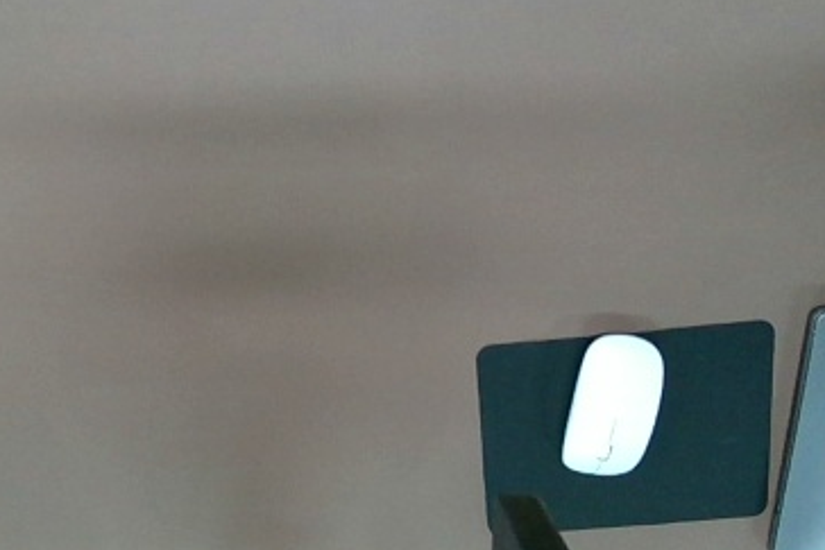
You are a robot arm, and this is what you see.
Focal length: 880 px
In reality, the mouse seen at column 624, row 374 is 58 millimeters wide.
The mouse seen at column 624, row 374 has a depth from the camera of 603 millimeters.
